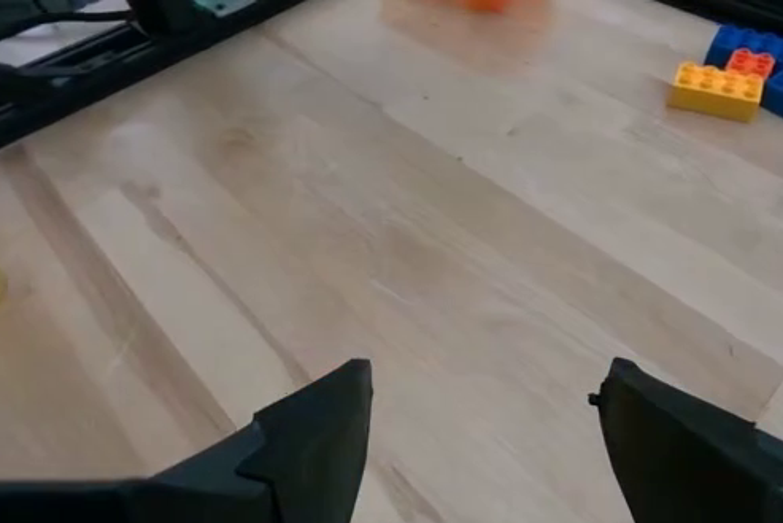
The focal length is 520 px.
- What is the distance that the fingertips are from the yellow block @ <717, 92>? No need to be exact.
- 38cm
